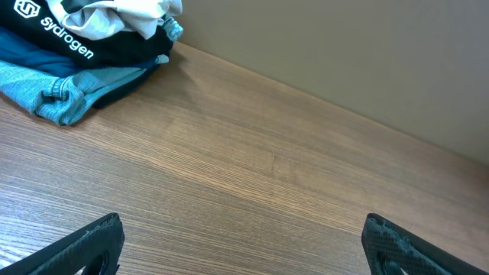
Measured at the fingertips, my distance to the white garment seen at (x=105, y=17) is 11.9 inches.
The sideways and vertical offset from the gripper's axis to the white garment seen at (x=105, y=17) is 6.4 inches left and 2.8 inches up.
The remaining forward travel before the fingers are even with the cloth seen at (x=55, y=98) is 7.8 inches.
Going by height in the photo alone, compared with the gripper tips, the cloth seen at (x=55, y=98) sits higher.
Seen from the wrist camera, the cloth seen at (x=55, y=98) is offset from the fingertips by 8.5 inches left.
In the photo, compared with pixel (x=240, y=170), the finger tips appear lower.
